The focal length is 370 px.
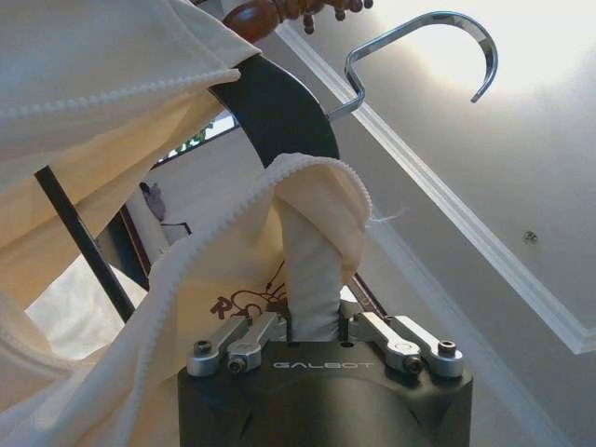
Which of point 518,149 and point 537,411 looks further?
point 537,411

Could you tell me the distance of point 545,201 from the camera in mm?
2137

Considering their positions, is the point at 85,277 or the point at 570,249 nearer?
the point at 85,277

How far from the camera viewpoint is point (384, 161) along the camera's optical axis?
333.5 cm

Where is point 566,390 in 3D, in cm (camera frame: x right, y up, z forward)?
(199.6, -120.4, 264.4)

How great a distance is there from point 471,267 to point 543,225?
779 millimetres

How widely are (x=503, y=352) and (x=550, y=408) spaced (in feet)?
1.674

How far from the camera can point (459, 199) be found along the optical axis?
2833mm

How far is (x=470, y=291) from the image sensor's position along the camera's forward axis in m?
3.119

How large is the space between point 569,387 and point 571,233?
1.287m

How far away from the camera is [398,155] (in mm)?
3123

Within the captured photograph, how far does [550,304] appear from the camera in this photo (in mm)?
2462

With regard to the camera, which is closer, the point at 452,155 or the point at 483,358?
the point at 452,155

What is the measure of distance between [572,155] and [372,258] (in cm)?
215.4

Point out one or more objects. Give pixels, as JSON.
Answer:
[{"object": "hanger", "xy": [280, 112]}]

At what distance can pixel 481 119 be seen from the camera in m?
2.247

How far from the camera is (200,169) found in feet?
14.618

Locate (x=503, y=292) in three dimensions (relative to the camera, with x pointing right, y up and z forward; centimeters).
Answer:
(157.8, -50.3, 272.5)
